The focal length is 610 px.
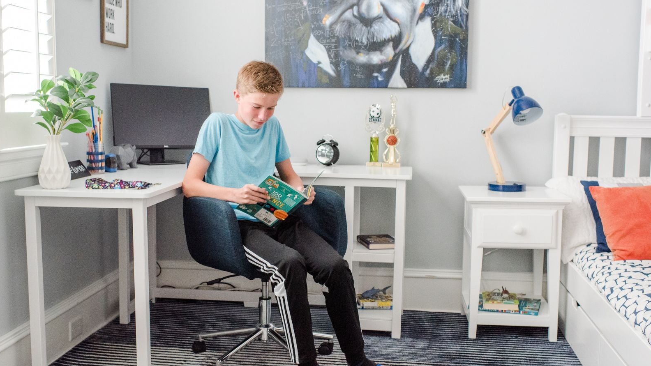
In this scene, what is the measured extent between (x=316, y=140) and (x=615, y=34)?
4.73 ft

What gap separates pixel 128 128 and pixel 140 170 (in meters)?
0.25

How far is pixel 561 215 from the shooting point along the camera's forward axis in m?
2.53

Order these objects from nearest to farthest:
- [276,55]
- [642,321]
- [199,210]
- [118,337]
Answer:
1. [642,321]
2. [199,210]
3. [118,337]
4. [276,55]

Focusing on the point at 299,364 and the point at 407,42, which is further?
the point at 407,42

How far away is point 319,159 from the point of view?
2743 mm

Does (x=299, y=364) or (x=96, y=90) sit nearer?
(x=299, y=364)

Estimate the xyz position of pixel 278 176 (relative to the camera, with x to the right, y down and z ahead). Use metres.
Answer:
(-0.19, -0.02, 2.47)

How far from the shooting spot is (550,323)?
8.44 feet

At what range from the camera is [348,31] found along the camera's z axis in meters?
2.89

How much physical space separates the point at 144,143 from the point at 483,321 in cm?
169

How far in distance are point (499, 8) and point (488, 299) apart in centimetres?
133

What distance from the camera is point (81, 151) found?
8.31 ft

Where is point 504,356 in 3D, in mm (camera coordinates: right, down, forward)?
(698, 678, 2413)

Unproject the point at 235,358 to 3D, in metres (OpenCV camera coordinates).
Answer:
(-0.35, 0.67, 2.32)

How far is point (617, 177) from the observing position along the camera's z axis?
2.81 meters

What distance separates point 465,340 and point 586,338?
0.49 metres

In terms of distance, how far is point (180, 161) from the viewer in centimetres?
298

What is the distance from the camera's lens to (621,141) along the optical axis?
2875 mm

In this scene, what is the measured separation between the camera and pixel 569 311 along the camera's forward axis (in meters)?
2.55

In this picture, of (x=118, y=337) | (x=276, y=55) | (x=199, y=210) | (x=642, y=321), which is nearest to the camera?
(x=642, y=321)

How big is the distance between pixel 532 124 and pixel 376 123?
722 mm
